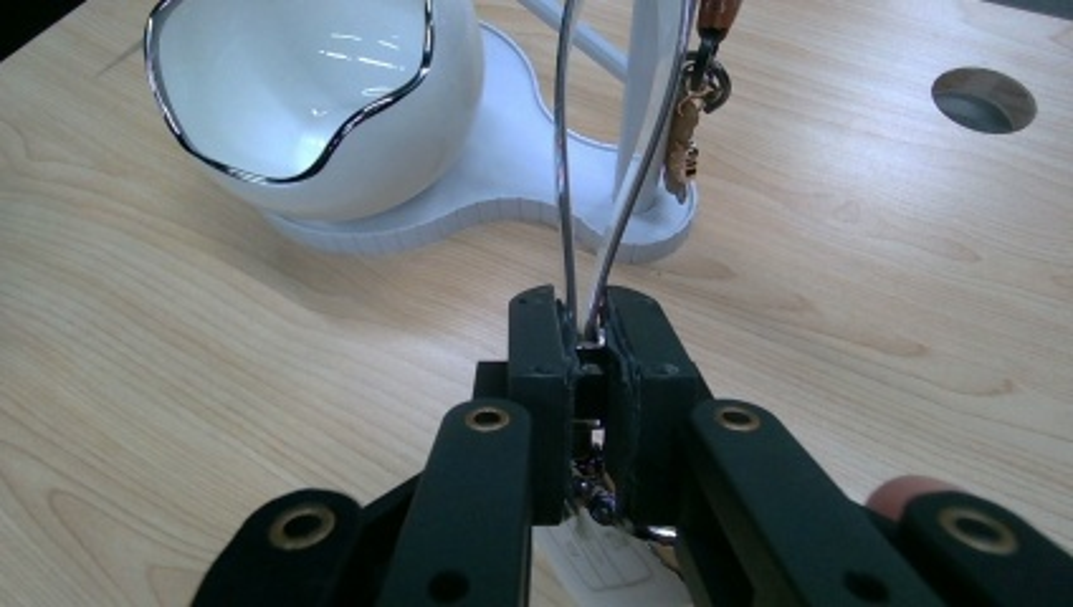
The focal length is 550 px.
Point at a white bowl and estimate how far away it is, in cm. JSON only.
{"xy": [317, 92], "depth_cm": 27.7}
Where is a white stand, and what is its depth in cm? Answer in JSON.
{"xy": [497, 188], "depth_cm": 26.7}
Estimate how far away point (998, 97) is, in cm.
30.5
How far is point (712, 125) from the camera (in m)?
0.295
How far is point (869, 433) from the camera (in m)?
0.216
